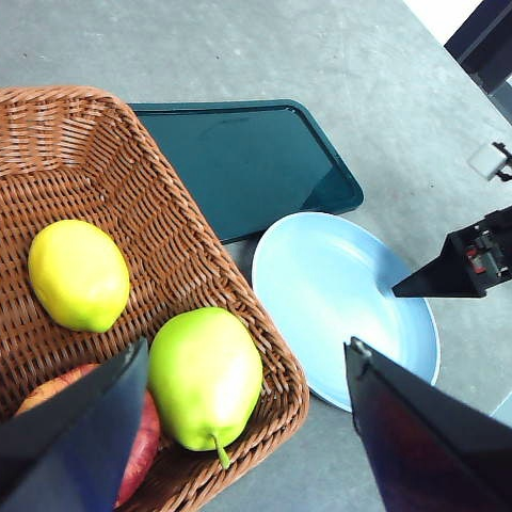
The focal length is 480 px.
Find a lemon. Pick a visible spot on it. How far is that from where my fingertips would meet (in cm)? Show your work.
Where the fingertips would meet: at (247, 354), depth ≈ 13.3 cm
Lemon: at (78, 274), depth ≈ 28.9 cm
Ahead = object depth - fingertip depth = 28.9 - 13.3 = 15.6 cm
Right of the fingertips ≈ -10.1 cm
Down from the fingertips ≈ -1.6 cm
Total distance = √(ahead² + right² + down²) = √(15.6² + (-10.1)² + (-1.6)²) = 18.7 cm
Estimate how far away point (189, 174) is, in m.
0.456
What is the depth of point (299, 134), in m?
0.577
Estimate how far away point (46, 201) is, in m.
0.365
